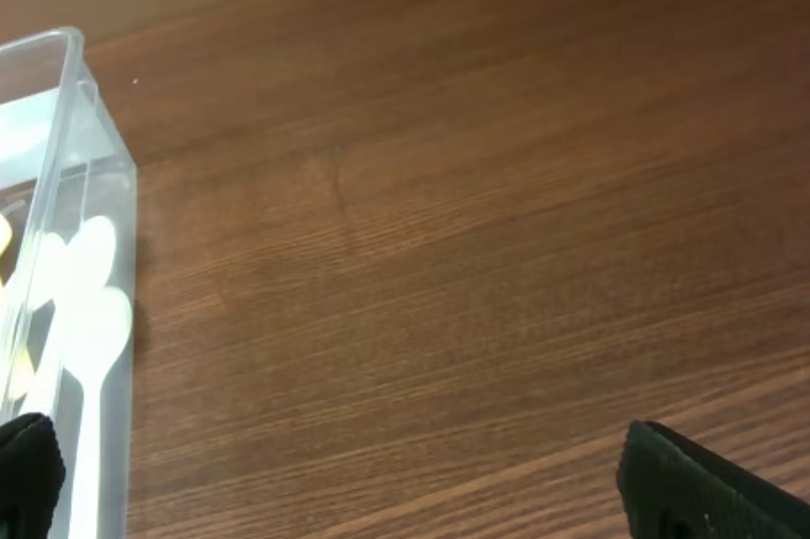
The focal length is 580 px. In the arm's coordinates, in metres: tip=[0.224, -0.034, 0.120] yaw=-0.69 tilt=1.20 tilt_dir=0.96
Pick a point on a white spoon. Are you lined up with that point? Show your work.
White spoon: at (104, 316)
Going straight down, the gripper lands: below the picture
Error right in the picture ≈ -0.149 m
Error up in the picture ≈ 0.133 m
Picture right, in the arm's axes = (cos(yaw), sin(yaw)) = (cos(-0.69), sin(-0.69)) = (0.771, -0.637)
Picture up, in the arm's axes = (-sin(yaw), cos(yaw)) = (0.637, 0.771)
Move = error right × picture right + error up × picture up = -0.149 × (0.771, -0.637) + 0.133 × (0.637, 0.771) = (-0.030, 0.197) m
Target = tip + move = (0.224, -0.034) + (-0.030, 0.197) = (0.194, 0.163) m
Distance to move = √((-0.030)² + 0.197²) = 0.199 m
Lined up (within 0.02 m)? 0.199 ≥ 0.02, so no
